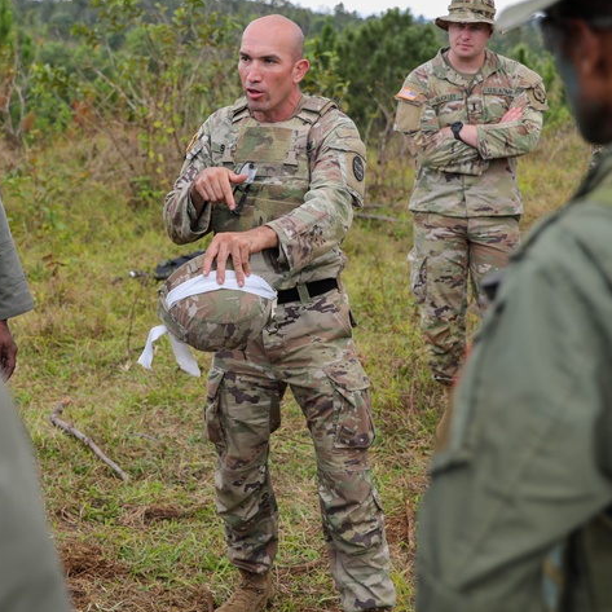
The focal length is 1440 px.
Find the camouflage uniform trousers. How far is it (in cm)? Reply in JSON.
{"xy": [333, 434], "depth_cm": 355.5}
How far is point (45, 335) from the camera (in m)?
5.63
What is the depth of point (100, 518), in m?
4.20
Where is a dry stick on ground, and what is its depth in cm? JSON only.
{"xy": [86, 440], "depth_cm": 459.6}
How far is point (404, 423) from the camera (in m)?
4.86
